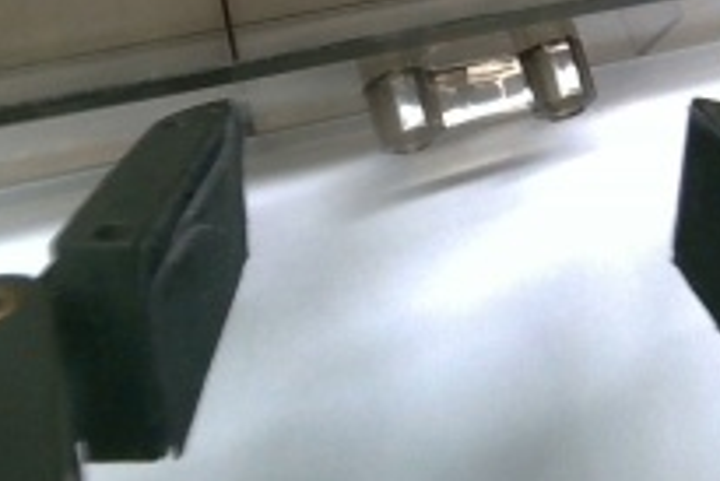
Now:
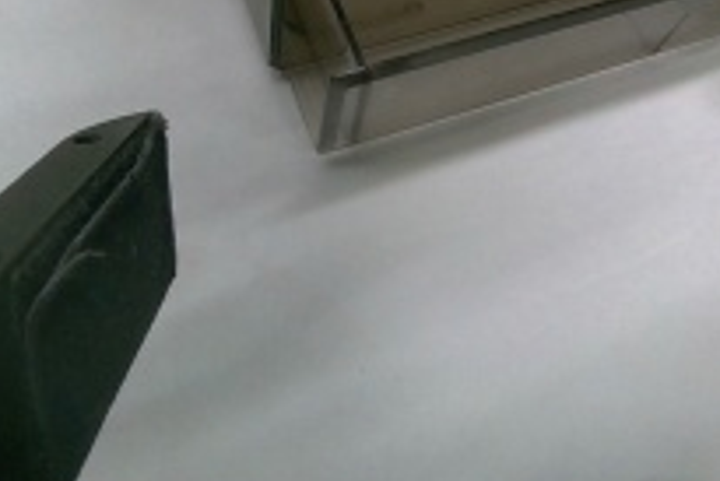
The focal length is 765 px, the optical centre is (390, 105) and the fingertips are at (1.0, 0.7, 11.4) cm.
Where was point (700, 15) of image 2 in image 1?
[321, 92]
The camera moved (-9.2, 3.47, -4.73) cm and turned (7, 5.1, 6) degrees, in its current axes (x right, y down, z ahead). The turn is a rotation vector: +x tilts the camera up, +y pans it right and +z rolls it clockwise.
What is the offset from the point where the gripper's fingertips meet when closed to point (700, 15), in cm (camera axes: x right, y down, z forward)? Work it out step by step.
Match in image 1: (321, 92)
Lens distortion: small
Corrected for the turn = (321, 92) rotated by (-7, -5.1, -6) degrees = (255, 197)
Shift in x = 255 - 700 = -445 px
Pixels from centre = 255 - 390 = -135 px
Depth = (focal length * move right - pixels from centre * move ahead) / shift = (765 * (-9.2) - (-135) * (-4.73)) / (-445) = (-7038 - 638.55) / (-445) = -7676.55 / (-445) = 17.3 cm
Right of the camera = (x - centre x) * depth / focal length = (700 - 390) * 17.3 / 765 = 7.0 cm
Down from the camera = (y - centre y) * depth / focal length = (15 - 105) * 17.3 / 765 = -2.0 cm
From the fingertips = (right, down, depth) - fingertips = (7.0, -2.0, 17.3) - (1.0, 0.7, 11.4) = (6.0, -2.7, 5.9) cm
Between the fingers? no
